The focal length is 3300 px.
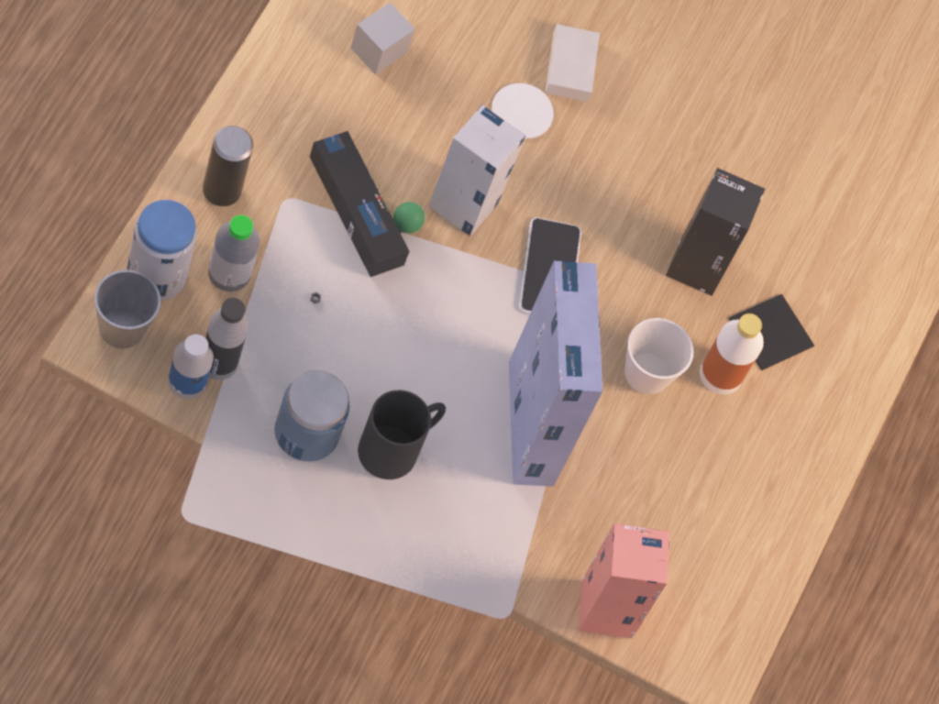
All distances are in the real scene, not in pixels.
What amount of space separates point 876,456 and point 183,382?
1.49 meters

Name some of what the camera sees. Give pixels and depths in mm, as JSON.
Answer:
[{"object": "mug", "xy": [396, 433], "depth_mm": 4298}, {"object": "tile", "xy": [778, 332], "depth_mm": 4468}]

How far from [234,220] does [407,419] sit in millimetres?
341

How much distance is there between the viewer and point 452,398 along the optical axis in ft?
14.24

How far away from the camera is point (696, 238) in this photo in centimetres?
437.2

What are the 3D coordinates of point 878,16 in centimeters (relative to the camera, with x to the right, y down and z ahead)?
(58.7, -48.1, 473.1)

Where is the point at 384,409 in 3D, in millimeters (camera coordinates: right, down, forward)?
(-109, 74, 4249)

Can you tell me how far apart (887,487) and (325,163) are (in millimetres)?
1313

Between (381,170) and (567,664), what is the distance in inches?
37.93

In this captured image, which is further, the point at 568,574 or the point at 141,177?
the point at 141,177

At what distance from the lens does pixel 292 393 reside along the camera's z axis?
4178 mm

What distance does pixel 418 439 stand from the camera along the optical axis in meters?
4.18

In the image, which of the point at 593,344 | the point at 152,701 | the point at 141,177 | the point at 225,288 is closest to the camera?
the point at 593,344

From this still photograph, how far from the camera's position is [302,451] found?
422.9 centimetres

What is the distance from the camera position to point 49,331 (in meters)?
5.13

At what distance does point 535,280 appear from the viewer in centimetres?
443.0

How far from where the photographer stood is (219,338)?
13.740ft

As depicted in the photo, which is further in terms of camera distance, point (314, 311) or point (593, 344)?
point (314, 311)
